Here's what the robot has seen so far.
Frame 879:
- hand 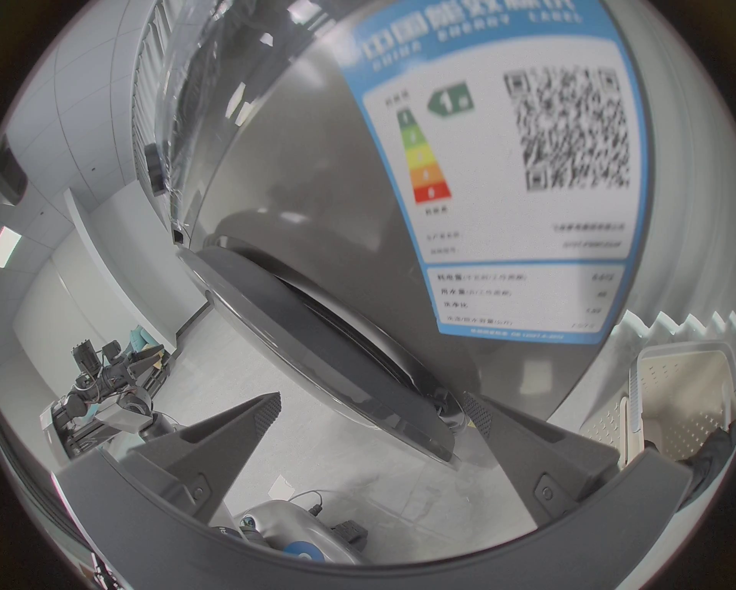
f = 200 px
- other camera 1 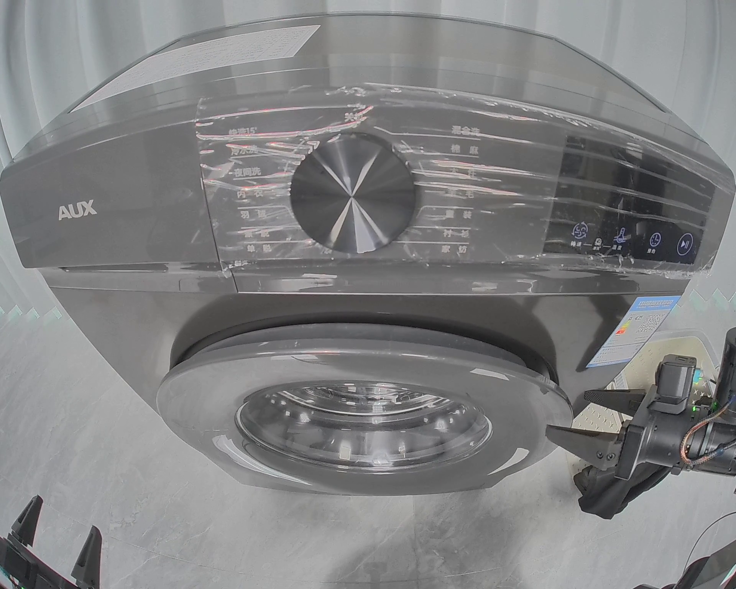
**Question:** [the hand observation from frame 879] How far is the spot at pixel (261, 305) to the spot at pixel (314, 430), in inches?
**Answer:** 31.4

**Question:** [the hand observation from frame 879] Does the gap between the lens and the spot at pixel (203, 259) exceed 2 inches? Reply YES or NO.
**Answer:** YES

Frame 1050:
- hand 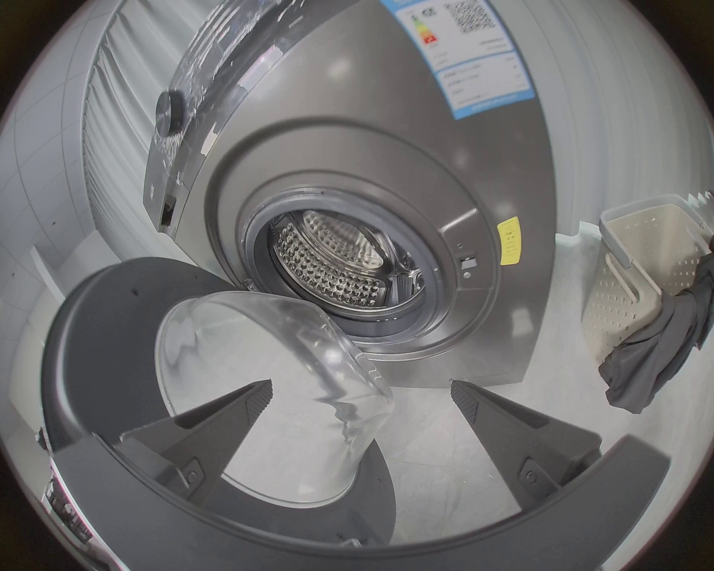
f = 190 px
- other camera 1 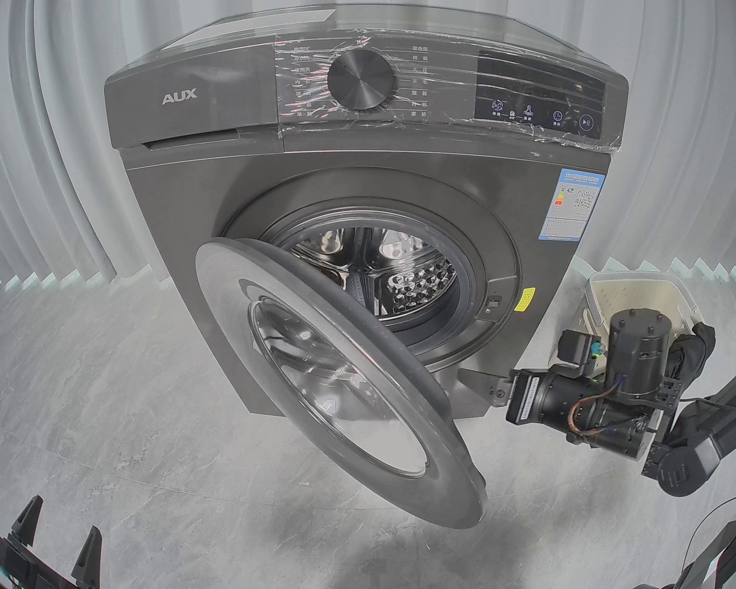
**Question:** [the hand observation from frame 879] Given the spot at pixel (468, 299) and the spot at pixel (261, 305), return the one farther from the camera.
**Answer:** spot at pixel (261, 305)

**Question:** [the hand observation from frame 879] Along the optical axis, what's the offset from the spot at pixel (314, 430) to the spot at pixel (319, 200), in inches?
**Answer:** -24.1

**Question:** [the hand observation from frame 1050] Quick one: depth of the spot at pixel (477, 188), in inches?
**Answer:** 5.1

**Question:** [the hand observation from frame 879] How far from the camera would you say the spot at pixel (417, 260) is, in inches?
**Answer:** 2.5

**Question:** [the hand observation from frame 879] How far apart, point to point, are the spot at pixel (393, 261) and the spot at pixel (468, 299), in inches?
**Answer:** 1.1

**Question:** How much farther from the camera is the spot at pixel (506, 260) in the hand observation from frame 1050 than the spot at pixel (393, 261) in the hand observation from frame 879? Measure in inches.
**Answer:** 3.8

